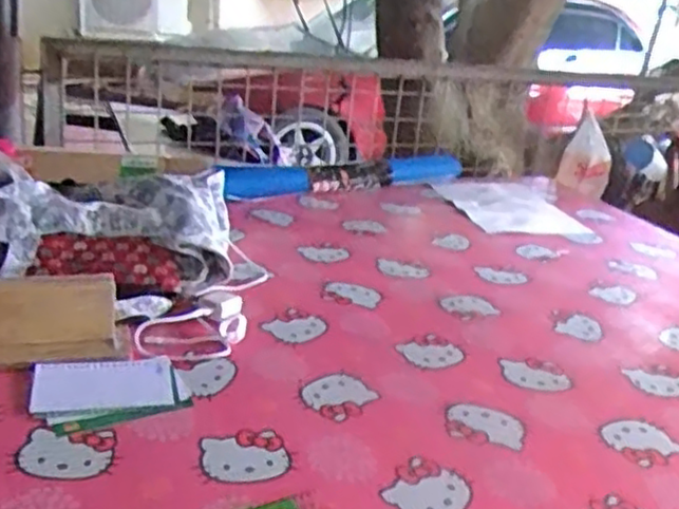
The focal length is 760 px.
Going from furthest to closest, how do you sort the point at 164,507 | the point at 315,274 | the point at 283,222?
the point at 283,222 > the point at 315,274 > the point at 164,507

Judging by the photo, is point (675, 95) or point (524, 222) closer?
point (524, 222)

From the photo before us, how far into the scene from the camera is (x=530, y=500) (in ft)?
2.201

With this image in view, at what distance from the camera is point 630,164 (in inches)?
73.17

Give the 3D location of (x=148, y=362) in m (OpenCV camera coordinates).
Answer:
(-0.199, 0.113, 0.796)

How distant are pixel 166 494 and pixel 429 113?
1.192m

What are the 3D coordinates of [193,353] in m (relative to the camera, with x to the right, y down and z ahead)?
(-0.159, 0.108, 0.834)

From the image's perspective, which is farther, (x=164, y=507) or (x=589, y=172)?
(x=589, y=172)

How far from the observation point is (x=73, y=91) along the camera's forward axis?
171.2cm

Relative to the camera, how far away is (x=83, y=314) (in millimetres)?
811

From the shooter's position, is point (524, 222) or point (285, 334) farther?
point (524, 222)

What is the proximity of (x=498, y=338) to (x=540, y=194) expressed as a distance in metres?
0.831

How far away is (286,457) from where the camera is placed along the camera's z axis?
0.686m

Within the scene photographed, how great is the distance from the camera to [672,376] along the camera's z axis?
0.913 metres

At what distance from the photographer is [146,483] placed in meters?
0.633

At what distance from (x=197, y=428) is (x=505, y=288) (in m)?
0.570

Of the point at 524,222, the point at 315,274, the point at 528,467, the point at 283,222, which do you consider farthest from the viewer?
the point at 524,222

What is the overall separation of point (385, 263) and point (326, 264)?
90 millimetres

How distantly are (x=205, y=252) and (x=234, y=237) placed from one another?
0.204m

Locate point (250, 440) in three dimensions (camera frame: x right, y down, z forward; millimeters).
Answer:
(-82, 172, 704)

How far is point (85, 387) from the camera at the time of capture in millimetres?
751

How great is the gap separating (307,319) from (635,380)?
0.396 meters

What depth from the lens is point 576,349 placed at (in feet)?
3.192
